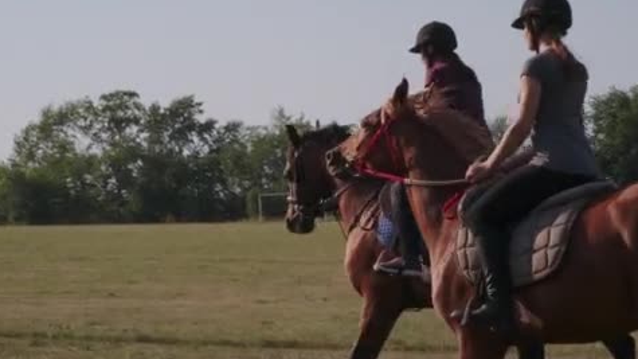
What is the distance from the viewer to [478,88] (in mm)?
10507

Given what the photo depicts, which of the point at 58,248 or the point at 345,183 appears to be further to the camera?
the point at 58,248

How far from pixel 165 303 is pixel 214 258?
20.0m

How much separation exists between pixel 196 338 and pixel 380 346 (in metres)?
12.5

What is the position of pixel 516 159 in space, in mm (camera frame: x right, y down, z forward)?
(1254, -128, 7827)

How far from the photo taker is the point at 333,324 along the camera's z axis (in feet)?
84.1

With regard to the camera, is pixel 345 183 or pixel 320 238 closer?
pixel 345 183

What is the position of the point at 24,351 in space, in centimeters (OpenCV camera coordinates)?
(-484, 283, 2038)

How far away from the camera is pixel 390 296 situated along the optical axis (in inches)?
446

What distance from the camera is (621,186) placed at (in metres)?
7.21

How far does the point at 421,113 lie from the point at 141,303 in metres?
23.9

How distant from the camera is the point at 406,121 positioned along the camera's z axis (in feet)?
27.6

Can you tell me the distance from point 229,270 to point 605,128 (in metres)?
16.4

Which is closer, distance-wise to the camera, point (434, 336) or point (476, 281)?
point (476, 281)

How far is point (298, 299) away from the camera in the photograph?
32.7m

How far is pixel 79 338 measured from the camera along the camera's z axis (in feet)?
75.4

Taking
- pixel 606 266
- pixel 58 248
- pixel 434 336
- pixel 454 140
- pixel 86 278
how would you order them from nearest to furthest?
pixel 606 266
pixel 454 140
pixel 434 336
pixel 86 278
pixel 58 248

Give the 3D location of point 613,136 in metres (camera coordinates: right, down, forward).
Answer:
(10.31, -1.51, 43.14)

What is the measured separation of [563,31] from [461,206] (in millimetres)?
1248

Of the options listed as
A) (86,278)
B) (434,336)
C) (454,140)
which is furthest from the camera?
(86,278)

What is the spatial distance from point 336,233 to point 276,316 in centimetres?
4824

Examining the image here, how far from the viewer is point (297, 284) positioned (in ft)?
124

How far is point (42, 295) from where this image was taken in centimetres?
3411
